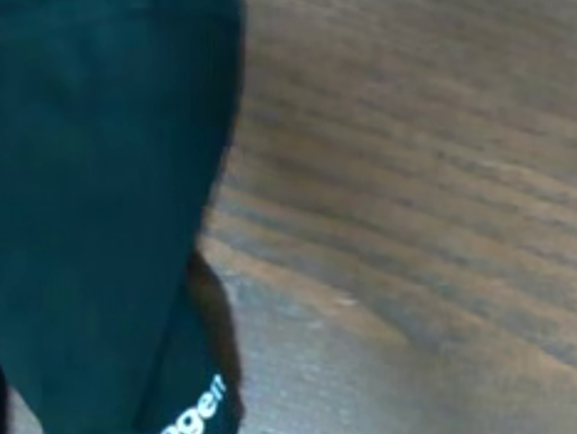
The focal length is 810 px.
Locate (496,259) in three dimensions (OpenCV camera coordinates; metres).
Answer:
(0.073, 0.015, 0.273)

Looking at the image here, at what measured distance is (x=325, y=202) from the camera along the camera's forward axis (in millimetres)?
278

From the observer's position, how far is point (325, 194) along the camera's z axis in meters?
0.278

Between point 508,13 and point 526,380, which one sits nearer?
point 526,380

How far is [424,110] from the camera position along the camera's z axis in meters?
0.282

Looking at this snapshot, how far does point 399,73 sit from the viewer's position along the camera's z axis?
0.933 ft

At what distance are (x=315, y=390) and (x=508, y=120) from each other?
0.116m

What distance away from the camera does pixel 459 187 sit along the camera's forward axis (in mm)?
277

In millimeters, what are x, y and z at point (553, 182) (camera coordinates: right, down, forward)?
(95, -13, 277)

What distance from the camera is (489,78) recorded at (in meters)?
0.283

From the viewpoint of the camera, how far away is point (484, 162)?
0.278m

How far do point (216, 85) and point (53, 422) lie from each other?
0.379ft

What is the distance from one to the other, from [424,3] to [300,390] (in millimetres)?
142

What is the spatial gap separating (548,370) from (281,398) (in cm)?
9.2

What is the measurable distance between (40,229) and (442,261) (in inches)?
4.97

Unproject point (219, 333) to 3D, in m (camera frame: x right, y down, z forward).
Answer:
(-0.021, 0.038, 0.272)

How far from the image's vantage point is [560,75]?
11.14 inches

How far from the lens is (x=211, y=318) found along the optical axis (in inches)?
10.74

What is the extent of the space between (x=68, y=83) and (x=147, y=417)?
108mm
